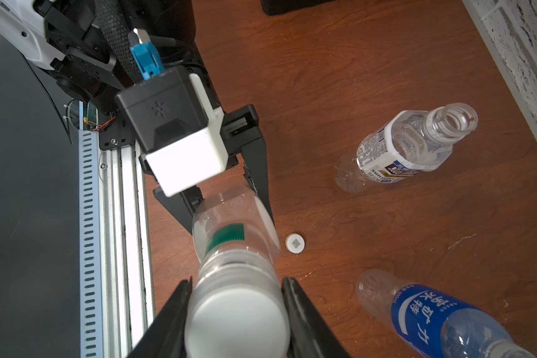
Question: The wide white cap seen at (238, 322) vs the small cap seen at (296, 244), closer to tool tip? Answer in a sentence.
Answer: Checking the wide white cap seen at (238, 322) against the small cap seen at (296, 244), the one nearer my gripper is the wide white cap.

